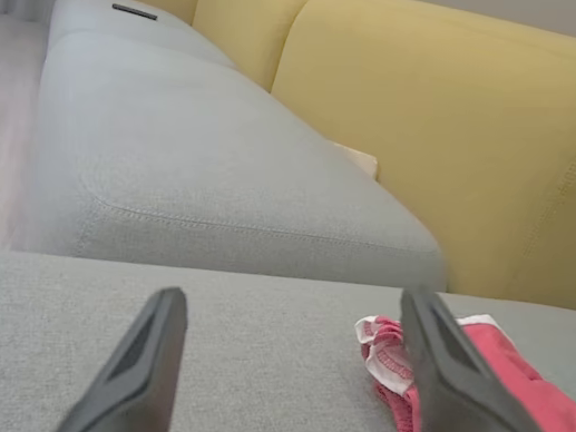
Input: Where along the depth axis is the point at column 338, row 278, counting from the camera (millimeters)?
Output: 711
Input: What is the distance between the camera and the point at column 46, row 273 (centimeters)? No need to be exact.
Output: 37
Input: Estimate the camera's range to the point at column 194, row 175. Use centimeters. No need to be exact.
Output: 69
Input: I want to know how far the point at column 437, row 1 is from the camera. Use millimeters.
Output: 1557
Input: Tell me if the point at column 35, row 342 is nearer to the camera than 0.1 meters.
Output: no
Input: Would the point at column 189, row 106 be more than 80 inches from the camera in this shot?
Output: no
